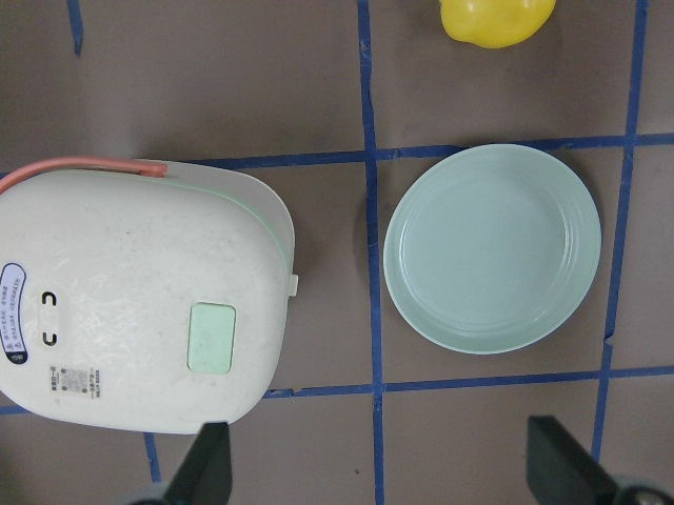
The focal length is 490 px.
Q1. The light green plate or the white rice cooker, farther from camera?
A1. the light green plate

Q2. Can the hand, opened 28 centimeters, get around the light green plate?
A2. yes

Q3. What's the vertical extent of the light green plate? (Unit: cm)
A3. 1.8 centimeters

